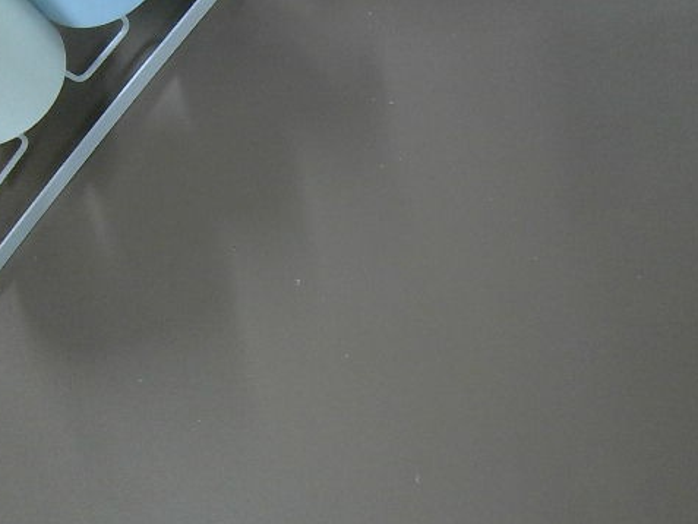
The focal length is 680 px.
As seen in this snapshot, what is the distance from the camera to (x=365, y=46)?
0.387 meters

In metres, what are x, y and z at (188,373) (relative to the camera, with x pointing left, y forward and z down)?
(0.089, 0.376, 0.062)

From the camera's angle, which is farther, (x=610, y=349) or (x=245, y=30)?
(x=245, y=30)

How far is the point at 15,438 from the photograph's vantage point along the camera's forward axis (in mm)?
381

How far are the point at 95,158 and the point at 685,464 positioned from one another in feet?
1.190

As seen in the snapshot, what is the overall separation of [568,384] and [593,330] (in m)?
0.032

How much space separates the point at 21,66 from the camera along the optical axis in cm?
29.0

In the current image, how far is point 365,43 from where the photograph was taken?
38.7 cm

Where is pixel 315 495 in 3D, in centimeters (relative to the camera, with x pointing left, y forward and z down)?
(1.8, 36.4, 12.6)

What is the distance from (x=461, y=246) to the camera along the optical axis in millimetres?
371

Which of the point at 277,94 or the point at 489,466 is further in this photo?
the point at 277,94

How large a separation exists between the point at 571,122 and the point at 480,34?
70mm

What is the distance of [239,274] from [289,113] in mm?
95

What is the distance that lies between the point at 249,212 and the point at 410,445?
0.155m

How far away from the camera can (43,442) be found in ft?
1.243

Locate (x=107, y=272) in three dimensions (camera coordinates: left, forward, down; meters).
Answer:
(0.136, 0.386, 0.006)

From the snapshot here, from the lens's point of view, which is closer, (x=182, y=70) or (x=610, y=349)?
(x=610, y=349)

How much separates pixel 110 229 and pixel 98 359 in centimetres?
7.4

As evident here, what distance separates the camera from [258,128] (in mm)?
387

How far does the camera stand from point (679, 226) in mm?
363

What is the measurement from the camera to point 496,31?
0.381 metres
